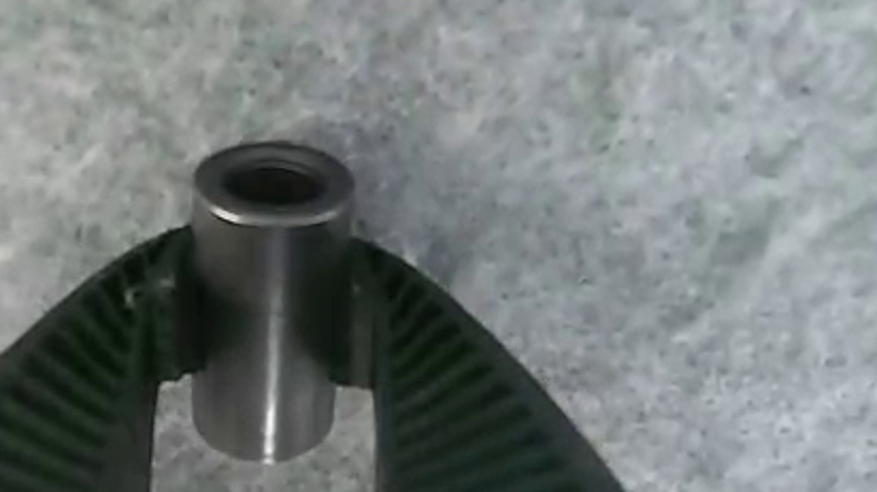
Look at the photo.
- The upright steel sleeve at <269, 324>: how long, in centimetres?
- A ruler laid along the upright steel sleeve at <269, 324> would read about 3.9 centimetres.
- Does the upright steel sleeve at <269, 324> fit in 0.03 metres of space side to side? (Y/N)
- Y
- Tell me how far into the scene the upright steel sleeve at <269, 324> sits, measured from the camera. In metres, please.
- The upright steel sleeve at <269, 324> has a depth from the camera of 0.109 metres.
